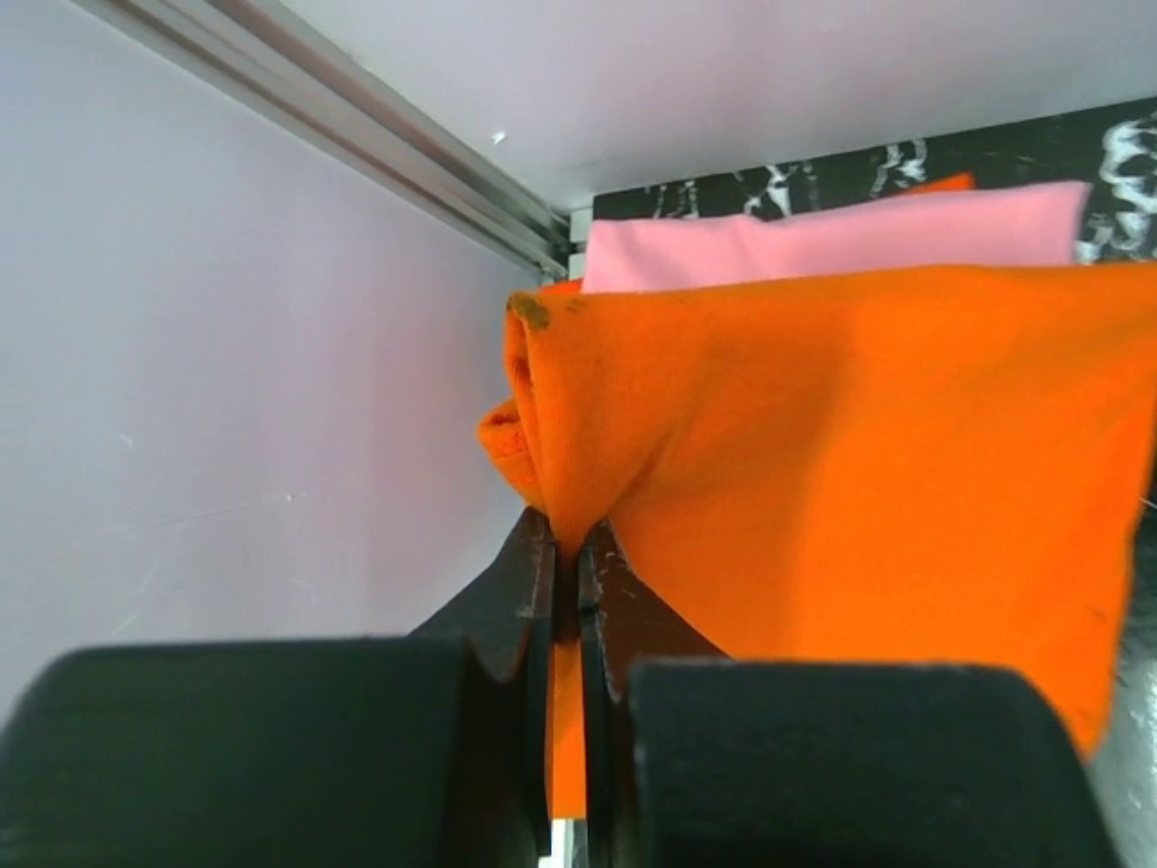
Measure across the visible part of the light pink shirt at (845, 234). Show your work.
Actual size ≈ 22.1 cm
Edges: (586, 251), (1080, 220)
Size in pixels = √((1080 - 586)² + (251 - 220)²) = 495 px
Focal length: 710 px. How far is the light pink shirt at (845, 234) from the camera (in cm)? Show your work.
Distance = focal length × actual size / size in pixels = 710 × 22.1 / 495 = 31.7 cm
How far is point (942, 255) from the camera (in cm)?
30.0
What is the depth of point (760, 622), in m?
0.170
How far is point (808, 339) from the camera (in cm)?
15.2
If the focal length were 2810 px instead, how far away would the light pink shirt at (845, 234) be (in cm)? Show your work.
Distance = focal length × actual size / size in pixels = 2810 × 22.1 / 495 = 125.5 cm
